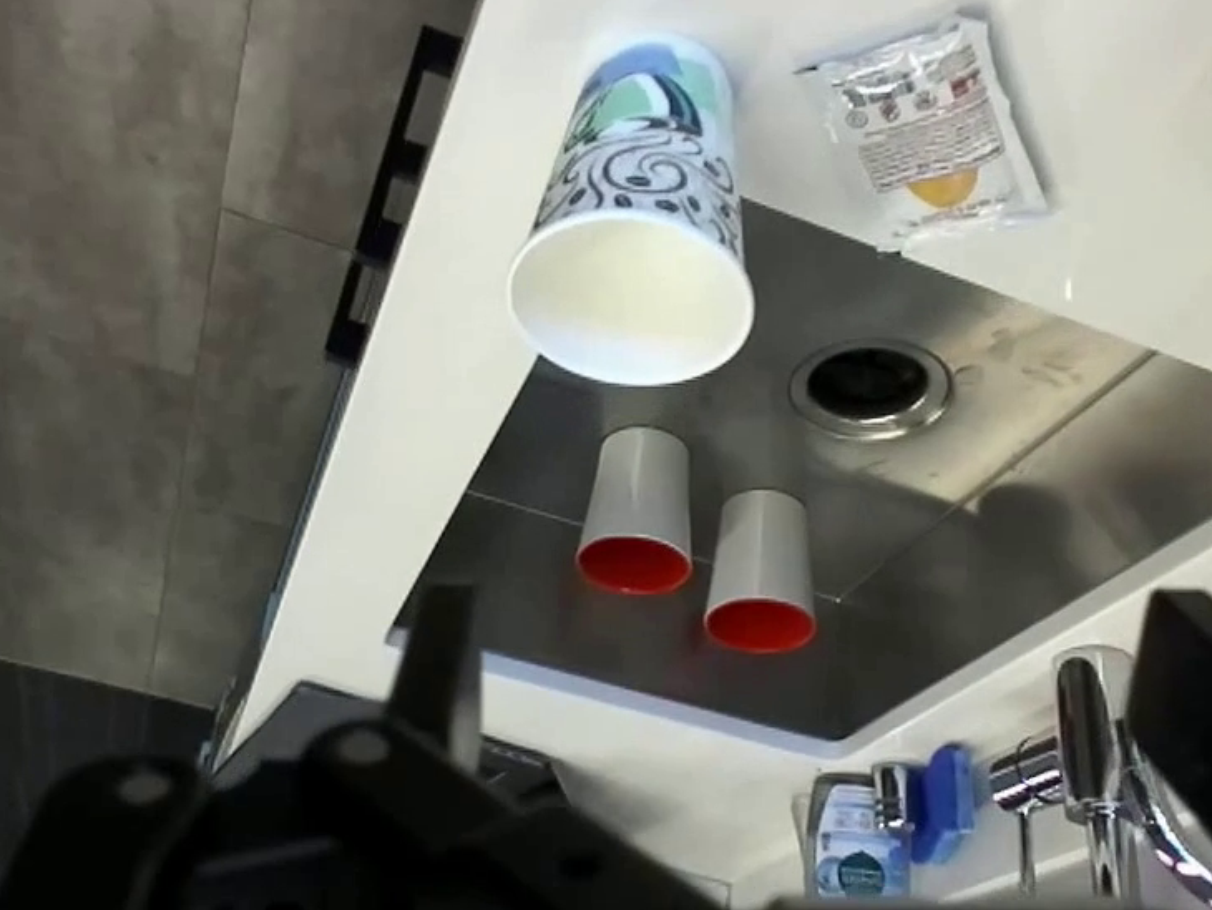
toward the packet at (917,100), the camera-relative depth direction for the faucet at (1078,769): closer
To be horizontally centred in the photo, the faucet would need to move left.
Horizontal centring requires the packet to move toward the left.
